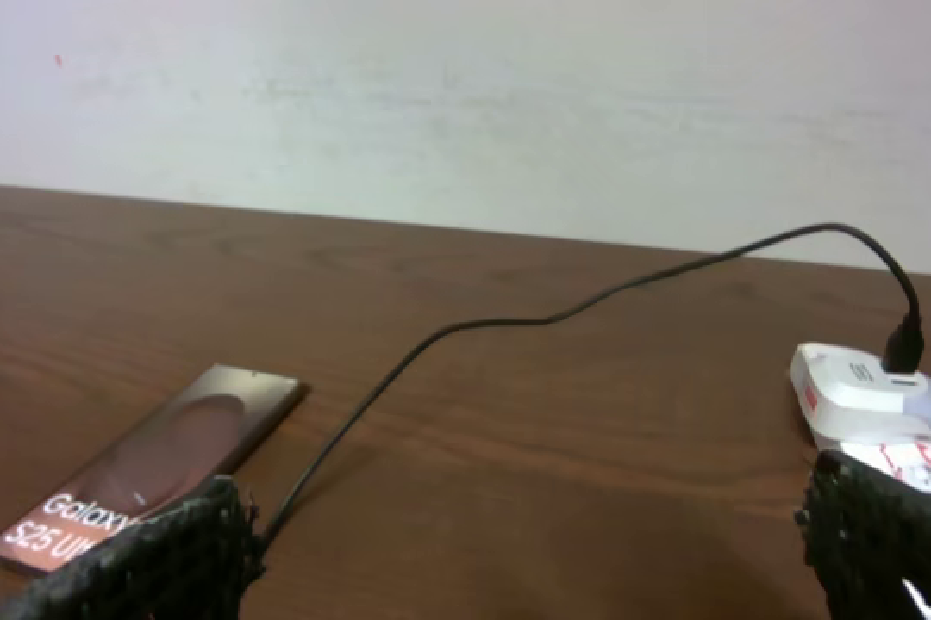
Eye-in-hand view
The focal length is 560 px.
The phone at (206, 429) lies to the gripper's left.
To be level with the phone, the gripper must still advance 21.3 cm.
